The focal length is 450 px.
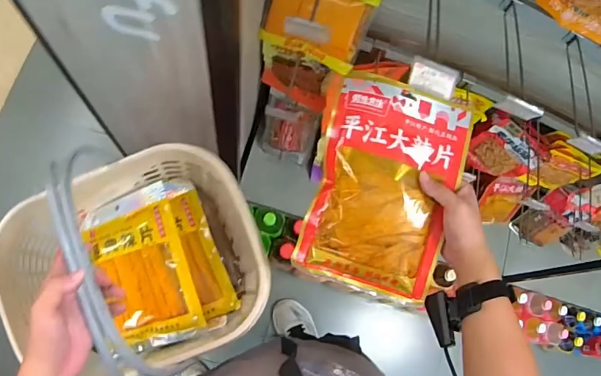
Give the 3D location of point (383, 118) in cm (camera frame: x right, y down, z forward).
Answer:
(10.2, -8.3, 54.0)

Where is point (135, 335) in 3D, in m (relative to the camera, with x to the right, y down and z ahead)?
(-0.264, 0.242, 0.671)

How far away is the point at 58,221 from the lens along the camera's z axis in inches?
17.03

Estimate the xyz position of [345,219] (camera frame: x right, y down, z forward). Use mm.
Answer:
(52, 36, 523)

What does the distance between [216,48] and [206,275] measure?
0.371 m

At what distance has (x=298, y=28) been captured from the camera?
544 millimetres

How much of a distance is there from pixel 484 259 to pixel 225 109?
1.505ft

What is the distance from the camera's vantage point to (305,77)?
106.0cm

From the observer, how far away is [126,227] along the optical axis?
27.65 inches

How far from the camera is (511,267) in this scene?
1422mm

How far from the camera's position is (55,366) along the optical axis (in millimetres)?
353

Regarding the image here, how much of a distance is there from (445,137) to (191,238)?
430 mm

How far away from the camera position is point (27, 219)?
645mm

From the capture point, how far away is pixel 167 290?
0.678 metres

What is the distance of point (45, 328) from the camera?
13.66 inches
